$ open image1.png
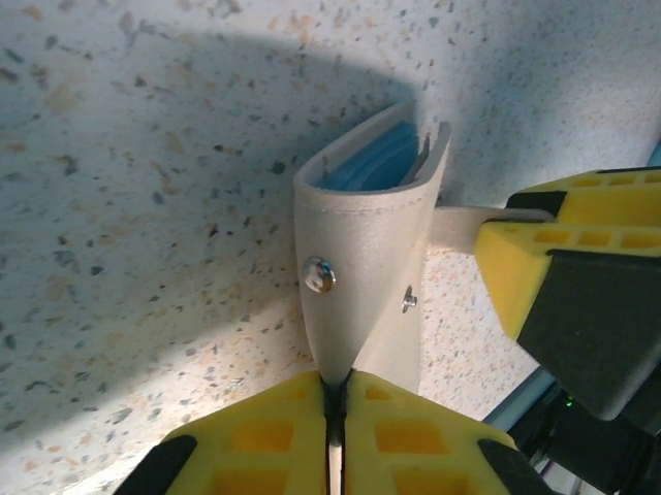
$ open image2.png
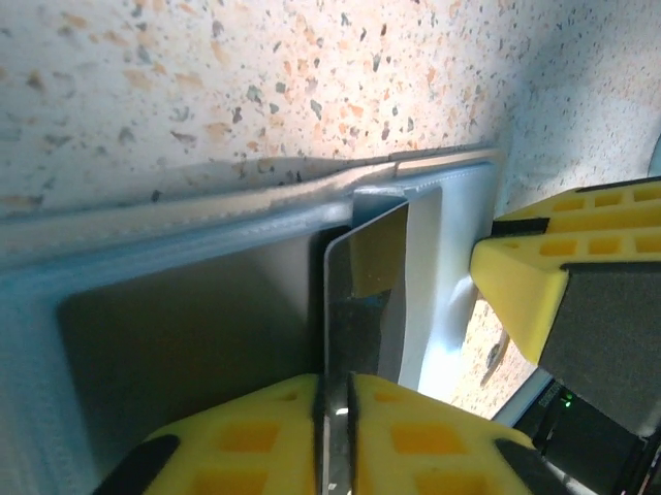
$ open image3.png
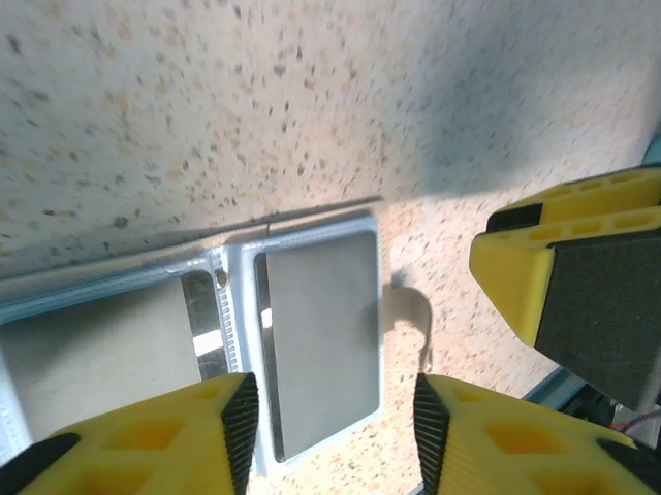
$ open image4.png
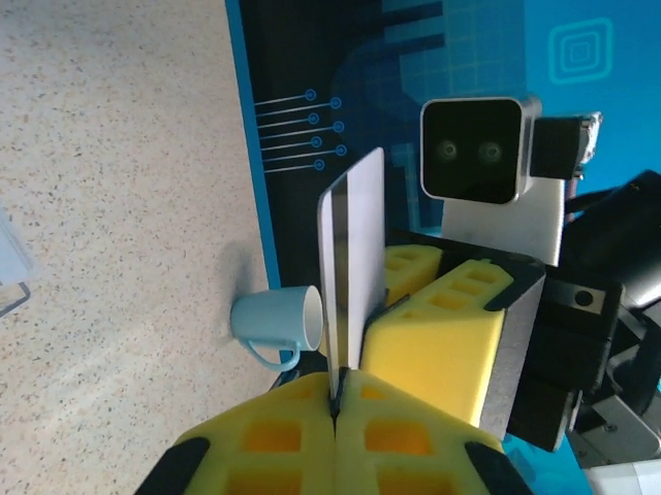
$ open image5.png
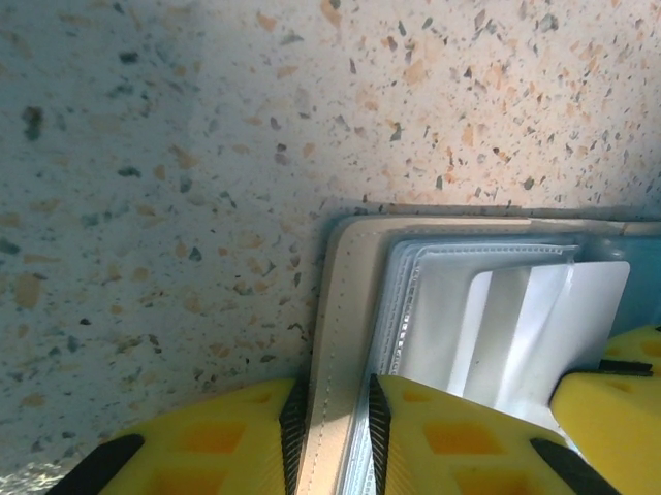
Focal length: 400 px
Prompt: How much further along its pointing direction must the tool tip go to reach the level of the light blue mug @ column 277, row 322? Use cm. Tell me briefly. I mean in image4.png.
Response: Estimated 32.8 cm.

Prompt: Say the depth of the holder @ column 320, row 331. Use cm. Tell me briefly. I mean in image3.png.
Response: Close to 16.0 cm.

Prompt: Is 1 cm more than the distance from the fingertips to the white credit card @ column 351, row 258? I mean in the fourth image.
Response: no

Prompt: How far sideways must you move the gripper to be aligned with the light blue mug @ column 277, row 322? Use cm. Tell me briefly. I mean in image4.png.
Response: Maybe 7.2 cm left.

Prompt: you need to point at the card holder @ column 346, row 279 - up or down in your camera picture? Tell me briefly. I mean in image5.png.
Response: Go up.

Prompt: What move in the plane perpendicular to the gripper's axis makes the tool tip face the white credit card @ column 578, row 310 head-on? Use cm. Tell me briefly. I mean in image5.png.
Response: 6.9 cm right and 0.5 cm up should do it.

